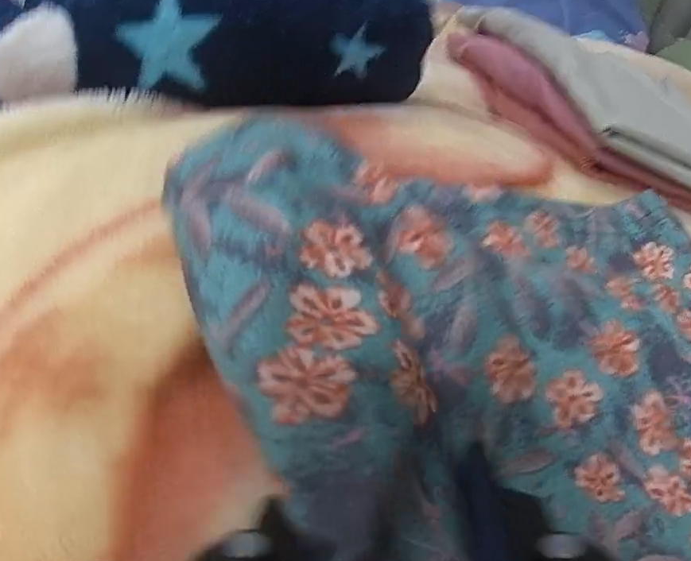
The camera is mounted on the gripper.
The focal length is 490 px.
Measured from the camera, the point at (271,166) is 5.1 in away.
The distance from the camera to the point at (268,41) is 8.7 in.
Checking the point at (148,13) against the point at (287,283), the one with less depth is the point at (287,283).
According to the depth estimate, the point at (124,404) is 4.6 in from the camera.
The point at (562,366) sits 5.1 in from the camera.
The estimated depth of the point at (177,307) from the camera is 5.5 in.
